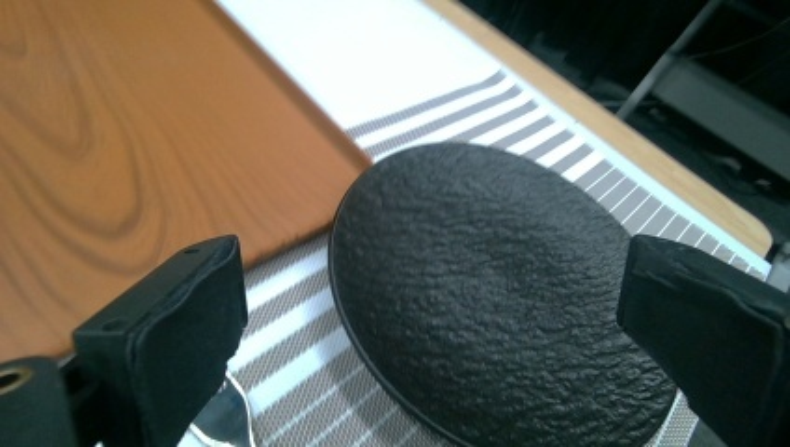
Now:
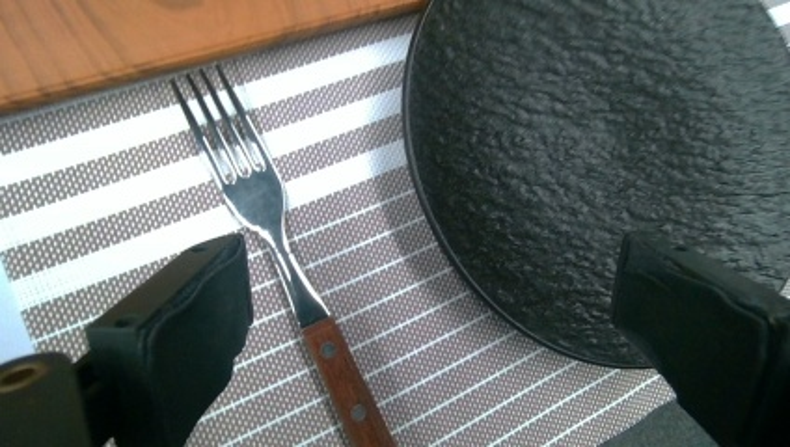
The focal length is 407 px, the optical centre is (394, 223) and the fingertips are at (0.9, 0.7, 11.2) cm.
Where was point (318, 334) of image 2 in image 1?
out of view
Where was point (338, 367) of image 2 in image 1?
out of view
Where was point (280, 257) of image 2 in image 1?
out of view
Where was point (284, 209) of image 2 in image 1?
[249, 418]
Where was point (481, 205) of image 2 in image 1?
[422, 358]
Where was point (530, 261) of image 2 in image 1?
[479, 394]
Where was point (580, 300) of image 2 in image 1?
[536, 416]
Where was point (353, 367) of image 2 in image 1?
out of view
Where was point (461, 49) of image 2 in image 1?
[367, 246]
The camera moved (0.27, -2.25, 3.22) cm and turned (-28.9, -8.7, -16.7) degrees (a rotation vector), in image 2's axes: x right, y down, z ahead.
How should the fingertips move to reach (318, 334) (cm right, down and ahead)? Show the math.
In image 1: out of view, so can't triangulate
Estimated depth ≈ 15.9 cm
Right of the camera = (x − centre x) × depth ÷ focal length = (318 − 394) × 15.9 ÷ 407 = -3.0 cm
Down from the camera = (y − centre y) × depth ÷ focal length = (334 − 223) × 15.9 ÷ 407 = 4.3 cm
From the fingertips = (right, down, depth) − fingertips = (-3.0, 4.3, 15.9) − (0.9, 0.7, 11.2) = (-3.9, 3.6, 4.7) cm
Would closing now pinch that exact spot? no
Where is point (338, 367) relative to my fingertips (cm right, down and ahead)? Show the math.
In image 1: out of view, so can't triangulate
Estimated depth ≈ 15.6 cm
Right of the camera = (x − centre x) × depth ÷ focal length = (338 − 394) × 15.6 ÷ 407 = -2.1 cm
Down from the camera = (y − centre y) × depth ÷ focal length = (367 − 223) × 15.6 ÷ 407 = 5.5 cm
From the fingertips = (right, down, depth) − fingertips = (-2.1, 5.5, 15.6) − (0.9, 0.7, 11.2) = (-3.0, 4.8, 4.4) cm
Would closing now pinch that exact spot? no
